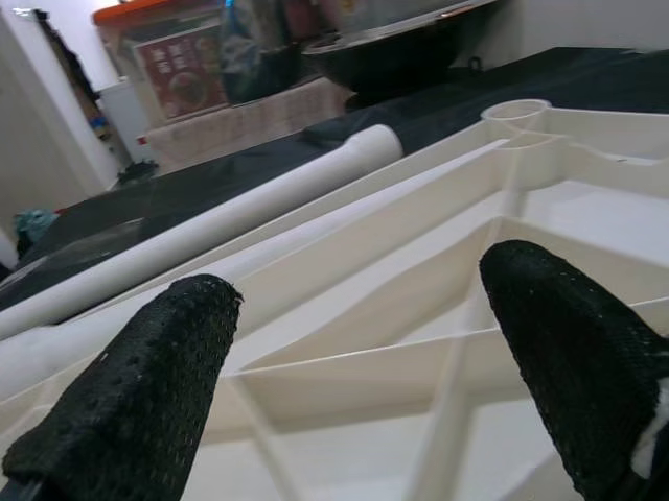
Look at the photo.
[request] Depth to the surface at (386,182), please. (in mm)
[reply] 326
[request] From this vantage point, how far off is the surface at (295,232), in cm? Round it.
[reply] 28
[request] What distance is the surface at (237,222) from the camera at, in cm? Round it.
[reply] 36
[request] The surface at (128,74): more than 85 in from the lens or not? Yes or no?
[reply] No.
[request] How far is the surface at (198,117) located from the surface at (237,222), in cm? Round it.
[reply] 77
